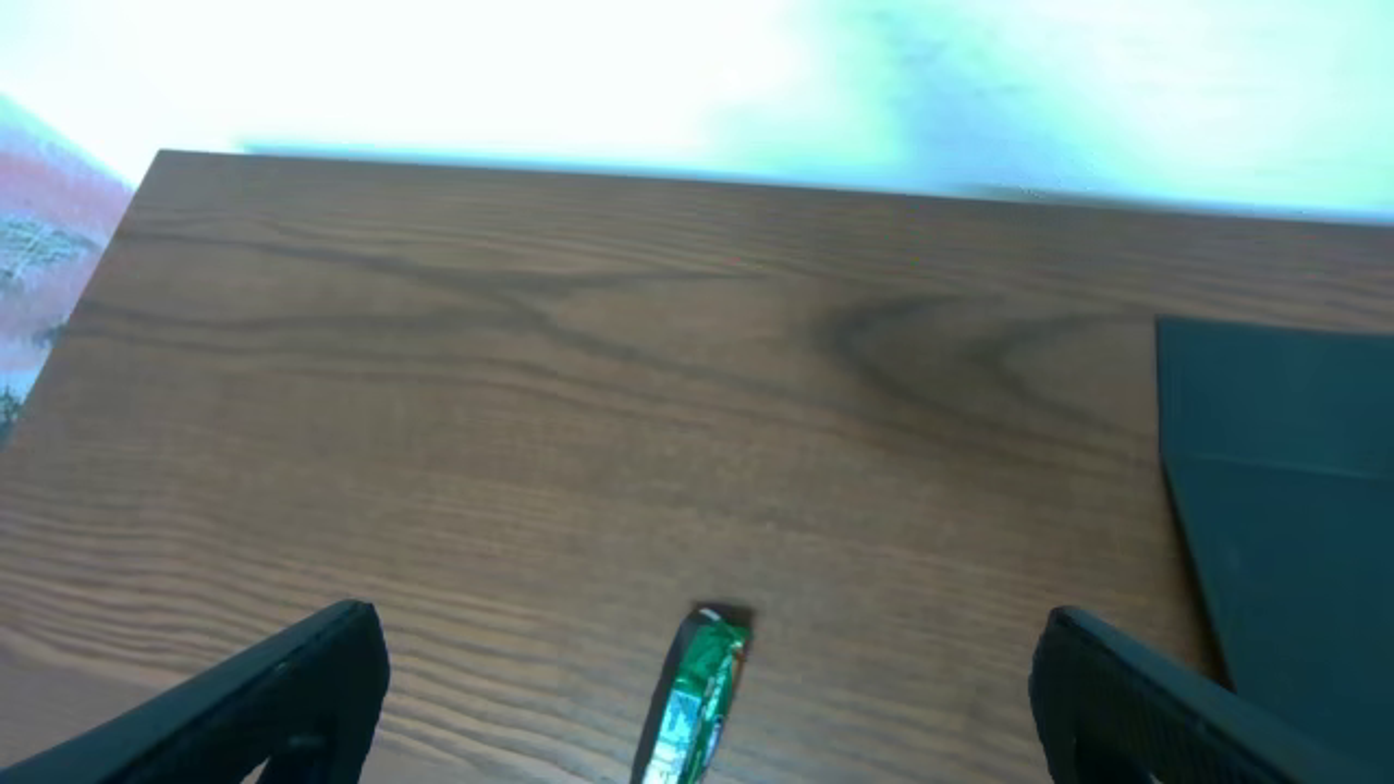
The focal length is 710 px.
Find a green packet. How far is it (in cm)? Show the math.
Pixel: (693, 689)
Endpoints: (655, 686), (728, 708)
Apparent size = √((728 − 655)² + (708 − 686)²) = 76 px
Actual size ≈ 3.6 cm
Depth = focal length × actual size ÷ apparent size = 710 × 3.6 ÷ 76 = 33.6 cm
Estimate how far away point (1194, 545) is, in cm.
31.4
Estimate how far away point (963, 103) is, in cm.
38.7
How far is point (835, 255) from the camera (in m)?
0.420
